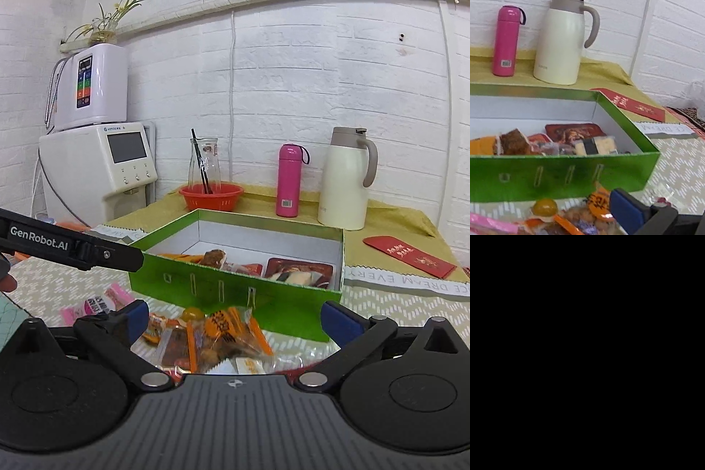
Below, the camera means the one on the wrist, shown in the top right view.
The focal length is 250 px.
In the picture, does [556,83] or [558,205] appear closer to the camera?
[558,205]

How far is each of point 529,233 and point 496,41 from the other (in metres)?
0.558

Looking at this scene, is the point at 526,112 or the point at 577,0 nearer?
the point at 526,112

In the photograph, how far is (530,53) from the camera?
737 mm

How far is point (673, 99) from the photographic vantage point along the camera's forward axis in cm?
108.8

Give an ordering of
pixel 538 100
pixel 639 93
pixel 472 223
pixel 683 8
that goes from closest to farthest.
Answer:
1. pixel 472 223
2. pixel 538 100
3. pixel 639 93
4. pixel 683 8

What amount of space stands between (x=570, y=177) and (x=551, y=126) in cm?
16.6

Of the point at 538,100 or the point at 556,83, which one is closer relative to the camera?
the point at 538,100

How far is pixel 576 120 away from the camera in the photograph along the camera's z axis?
501 mm

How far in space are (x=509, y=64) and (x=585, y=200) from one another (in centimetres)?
51.8

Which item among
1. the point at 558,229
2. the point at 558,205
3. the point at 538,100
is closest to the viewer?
the point at 558,229

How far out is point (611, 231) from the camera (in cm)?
24.3

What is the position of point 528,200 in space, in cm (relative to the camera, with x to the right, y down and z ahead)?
(-6.9, 9.9, 28.3)

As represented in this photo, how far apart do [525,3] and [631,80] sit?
47.4cm

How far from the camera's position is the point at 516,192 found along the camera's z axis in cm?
27.0

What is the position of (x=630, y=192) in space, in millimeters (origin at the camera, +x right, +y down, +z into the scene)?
(64, 106, 347)

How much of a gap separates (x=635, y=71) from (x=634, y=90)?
134 millimetres

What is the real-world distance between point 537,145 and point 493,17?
20.19 inches

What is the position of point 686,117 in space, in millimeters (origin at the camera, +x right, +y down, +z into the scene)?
(407, -4, 964)

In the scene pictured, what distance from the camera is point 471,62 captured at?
26.49 inches

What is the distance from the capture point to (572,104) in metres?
0.483

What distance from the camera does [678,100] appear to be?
3.628 ft

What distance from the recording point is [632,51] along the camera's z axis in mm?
895
